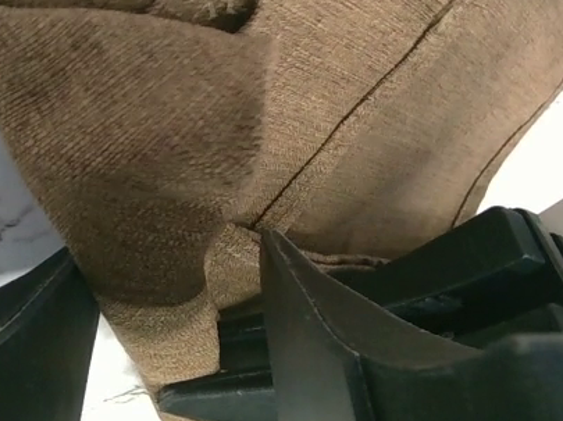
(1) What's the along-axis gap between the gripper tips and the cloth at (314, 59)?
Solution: ~0.035 metres
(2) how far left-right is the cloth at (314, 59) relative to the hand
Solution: right 0.036 metres
